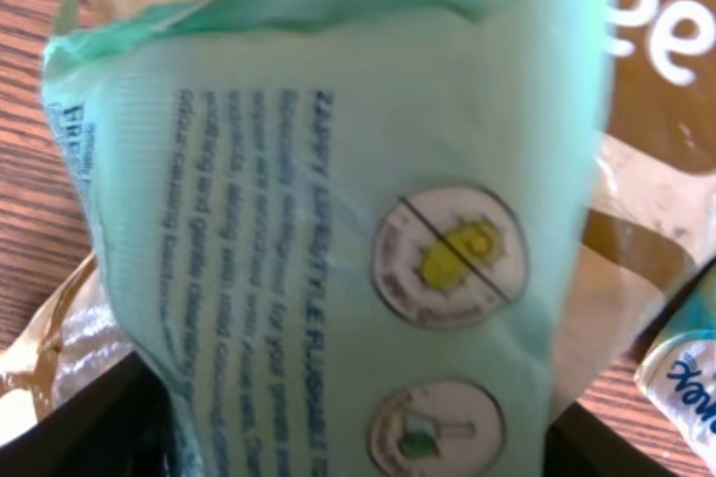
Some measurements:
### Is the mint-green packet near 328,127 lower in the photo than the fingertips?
no

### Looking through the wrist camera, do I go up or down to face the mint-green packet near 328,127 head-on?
up

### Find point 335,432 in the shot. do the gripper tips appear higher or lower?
higher

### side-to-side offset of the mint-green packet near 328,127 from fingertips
right: 0.1 cm

